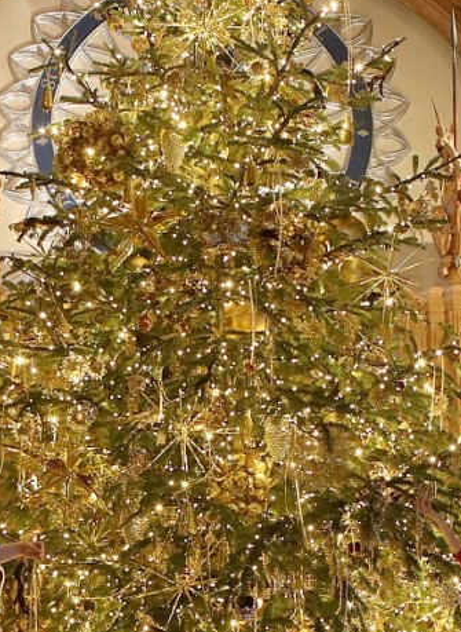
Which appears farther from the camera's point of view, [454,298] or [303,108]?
[454,298]

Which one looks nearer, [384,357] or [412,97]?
[384,357]

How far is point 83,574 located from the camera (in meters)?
5.23

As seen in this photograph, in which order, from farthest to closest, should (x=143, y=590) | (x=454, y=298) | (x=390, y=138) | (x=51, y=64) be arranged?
(x=390, y=138), (x=454, y=298), (x=51, y=64), (x=143, y=590)

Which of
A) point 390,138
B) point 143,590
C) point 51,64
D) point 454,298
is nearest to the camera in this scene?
point 143,590

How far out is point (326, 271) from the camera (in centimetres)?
559

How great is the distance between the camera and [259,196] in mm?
5531

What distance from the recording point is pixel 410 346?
5891 millimetres

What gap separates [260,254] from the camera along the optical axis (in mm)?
5393

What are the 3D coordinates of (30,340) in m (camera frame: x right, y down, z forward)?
(-0.75, 0.09, 5.71)

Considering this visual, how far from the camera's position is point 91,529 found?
538 centimetres

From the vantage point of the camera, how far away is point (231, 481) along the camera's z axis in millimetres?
5314

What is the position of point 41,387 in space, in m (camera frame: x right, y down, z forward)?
(-0.69, 0.26, 5.59)

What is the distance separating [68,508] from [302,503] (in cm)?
93

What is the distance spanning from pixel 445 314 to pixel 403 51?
357 centimetres

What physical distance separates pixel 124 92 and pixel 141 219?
0.61 metres

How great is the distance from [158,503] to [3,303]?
1080 mm

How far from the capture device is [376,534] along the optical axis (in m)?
4.98

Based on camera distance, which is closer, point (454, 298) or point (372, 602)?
point (372, 602)

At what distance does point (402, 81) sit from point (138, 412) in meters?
6.64

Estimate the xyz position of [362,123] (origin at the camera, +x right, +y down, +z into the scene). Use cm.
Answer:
(95, -137, 1120)

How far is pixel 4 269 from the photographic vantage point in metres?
10.3

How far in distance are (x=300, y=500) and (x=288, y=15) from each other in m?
2.08
